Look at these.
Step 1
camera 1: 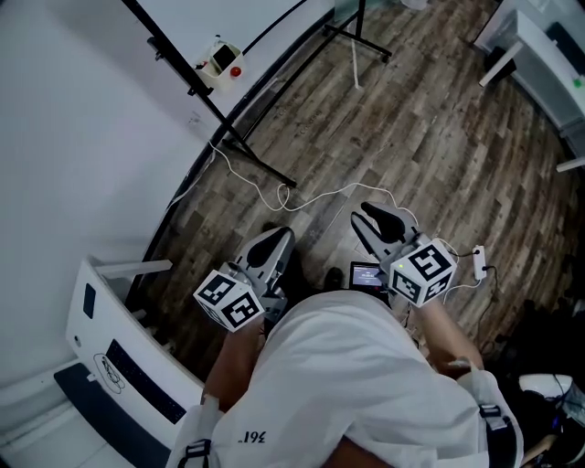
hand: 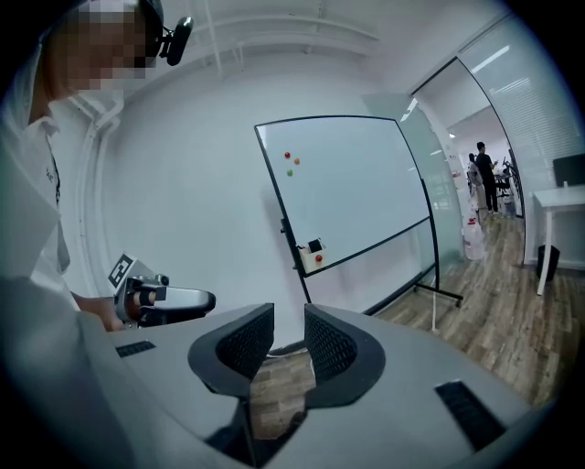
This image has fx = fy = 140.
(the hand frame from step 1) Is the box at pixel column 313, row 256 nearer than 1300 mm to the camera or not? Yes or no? yes
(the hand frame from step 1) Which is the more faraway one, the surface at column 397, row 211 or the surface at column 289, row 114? the surface at column 289, row 114
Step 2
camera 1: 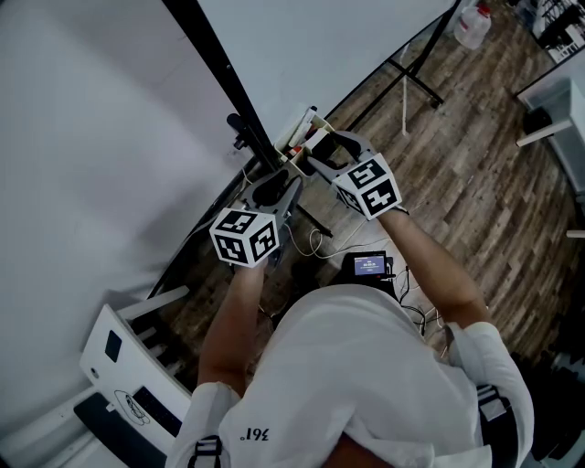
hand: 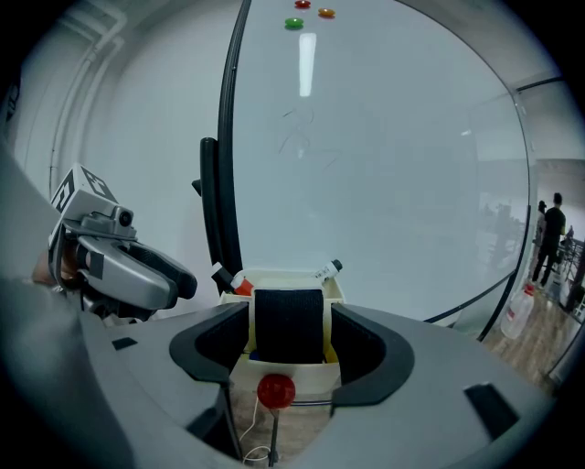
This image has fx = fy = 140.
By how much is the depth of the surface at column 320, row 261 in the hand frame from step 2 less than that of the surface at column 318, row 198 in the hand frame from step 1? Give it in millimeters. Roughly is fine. 557 mm
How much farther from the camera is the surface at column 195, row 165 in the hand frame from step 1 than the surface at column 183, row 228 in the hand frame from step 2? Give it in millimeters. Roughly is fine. 792 mm
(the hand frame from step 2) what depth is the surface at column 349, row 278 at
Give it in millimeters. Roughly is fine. 169 mm
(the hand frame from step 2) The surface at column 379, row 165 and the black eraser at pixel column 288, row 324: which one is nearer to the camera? the black eraser at pixel column 288, row 324
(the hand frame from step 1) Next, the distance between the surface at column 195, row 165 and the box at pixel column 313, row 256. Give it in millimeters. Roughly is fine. 1200 mm
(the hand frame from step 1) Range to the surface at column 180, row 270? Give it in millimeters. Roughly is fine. 948 mm
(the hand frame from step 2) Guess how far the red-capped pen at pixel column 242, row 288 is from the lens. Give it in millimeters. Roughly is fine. 127 mm
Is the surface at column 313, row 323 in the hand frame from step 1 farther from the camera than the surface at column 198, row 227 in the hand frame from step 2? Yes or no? no
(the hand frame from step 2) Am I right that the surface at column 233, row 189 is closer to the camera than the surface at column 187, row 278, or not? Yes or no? no
